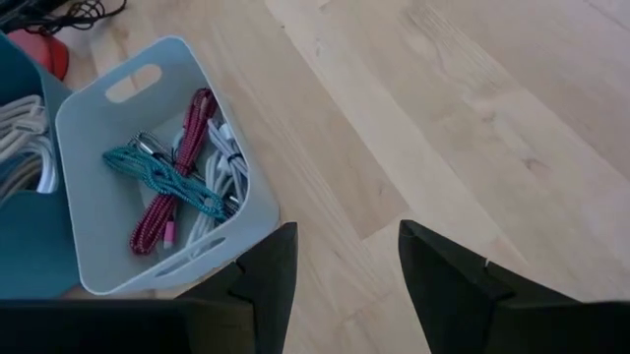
To reach the basket at <99, 122>, the hand has to go left.
Along its own axes, the gripper should go toward the teal bin at <37, 256> by 23.0cm to the left and 8.7cm down.
The depth of the teal bin at <37, 256> is 24.7cm.
Projected onto the approach axis, the distance from the fingertips to the basket at <99, 122> comes to 21.7cm.
